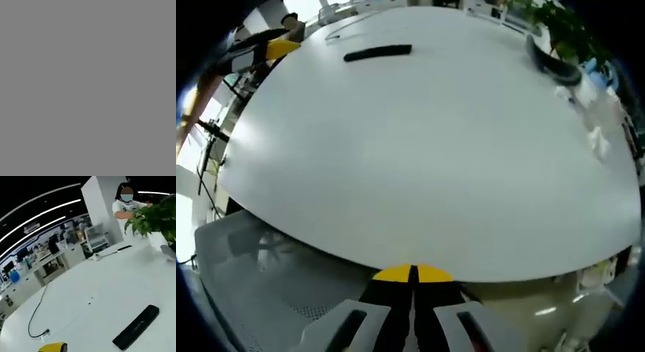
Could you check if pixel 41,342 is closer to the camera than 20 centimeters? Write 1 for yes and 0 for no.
0
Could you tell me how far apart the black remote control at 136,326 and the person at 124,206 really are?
about 137.7 centimeters
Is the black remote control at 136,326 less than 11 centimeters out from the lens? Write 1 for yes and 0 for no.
0
